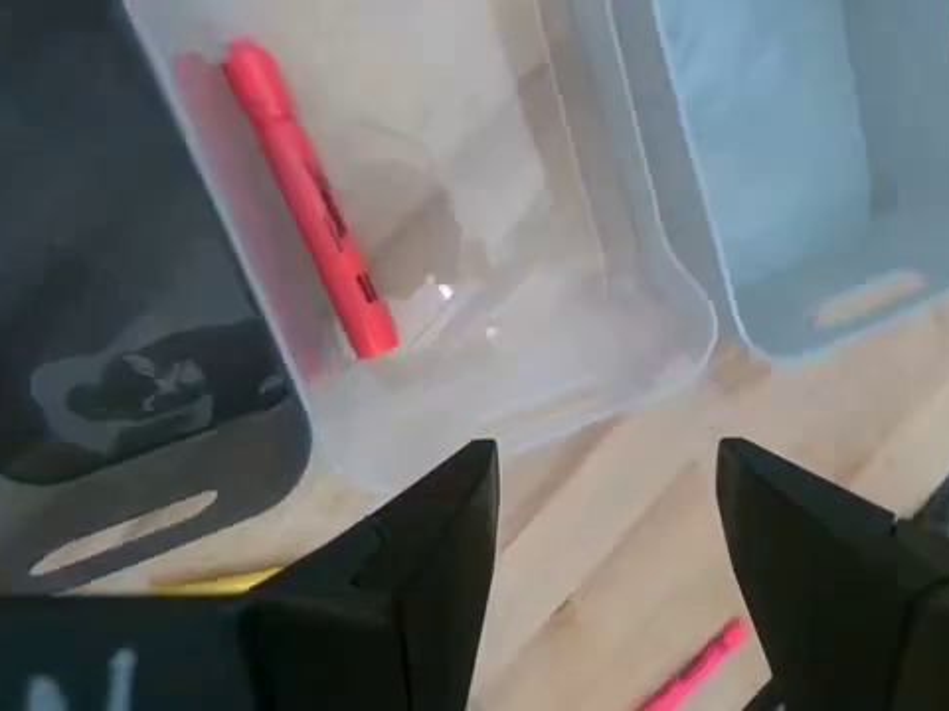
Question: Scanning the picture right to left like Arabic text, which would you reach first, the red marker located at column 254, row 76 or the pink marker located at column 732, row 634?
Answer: the pink marker

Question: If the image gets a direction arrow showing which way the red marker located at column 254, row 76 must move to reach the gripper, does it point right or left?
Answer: right

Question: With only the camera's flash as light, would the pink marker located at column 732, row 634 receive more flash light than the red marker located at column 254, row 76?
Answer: no

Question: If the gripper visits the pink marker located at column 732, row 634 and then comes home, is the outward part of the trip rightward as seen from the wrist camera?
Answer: yes

